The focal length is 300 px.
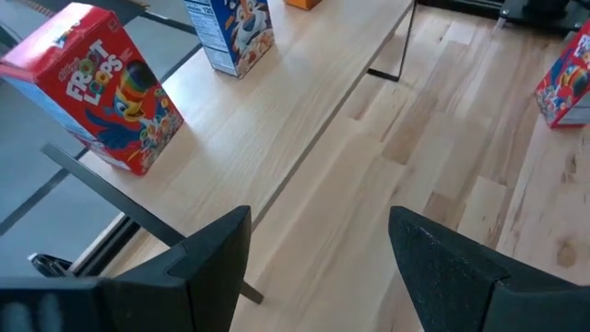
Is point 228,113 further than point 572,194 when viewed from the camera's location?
No

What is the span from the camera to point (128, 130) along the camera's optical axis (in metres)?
0.24

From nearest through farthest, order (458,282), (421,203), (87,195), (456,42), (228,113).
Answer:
(458,282)
(228,113)
(421,203)
(456,42)
(87,195)

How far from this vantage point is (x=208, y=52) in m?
0.32

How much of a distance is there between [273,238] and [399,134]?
24.0 cm

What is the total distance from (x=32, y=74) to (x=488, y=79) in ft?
1.85

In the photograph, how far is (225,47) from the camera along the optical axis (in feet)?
0.96

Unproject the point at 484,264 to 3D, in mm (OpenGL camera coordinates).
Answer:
(41, -21, -64)

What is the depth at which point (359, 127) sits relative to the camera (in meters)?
0.46

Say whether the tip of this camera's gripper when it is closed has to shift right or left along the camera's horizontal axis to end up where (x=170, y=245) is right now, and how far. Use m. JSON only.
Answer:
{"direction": "left", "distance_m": 0.096}

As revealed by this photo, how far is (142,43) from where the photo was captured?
2.13m

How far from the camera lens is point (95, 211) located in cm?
144.0

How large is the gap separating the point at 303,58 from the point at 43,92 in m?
0.24

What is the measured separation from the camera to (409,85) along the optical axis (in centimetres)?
49.3

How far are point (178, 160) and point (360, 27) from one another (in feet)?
0.84

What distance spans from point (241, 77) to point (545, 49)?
0.52 meters

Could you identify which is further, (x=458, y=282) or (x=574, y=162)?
(x=574, y=162)

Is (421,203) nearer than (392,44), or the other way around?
(421,203)

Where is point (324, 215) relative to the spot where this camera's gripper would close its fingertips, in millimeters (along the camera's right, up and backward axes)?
(27, -42, -283)

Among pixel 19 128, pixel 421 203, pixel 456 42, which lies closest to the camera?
pixel 421 203

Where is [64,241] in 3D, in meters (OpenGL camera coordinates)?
(-1.080, -0.338, -1.376)

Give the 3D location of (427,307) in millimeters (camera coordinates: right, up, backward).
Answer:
(36, -38, -82)

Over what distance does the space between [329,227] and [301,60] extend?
206 mm

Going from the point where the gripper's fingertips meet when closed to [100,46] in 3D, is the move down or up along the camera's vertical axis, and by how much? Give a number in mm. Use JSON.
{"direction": "up", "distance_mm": 105}

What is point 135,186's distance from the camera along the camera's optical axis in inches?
10.63

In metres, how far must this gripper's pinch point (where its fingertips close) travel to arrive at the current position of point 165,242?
0.14

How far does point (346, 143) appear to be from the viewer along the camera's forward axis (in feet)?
1.47
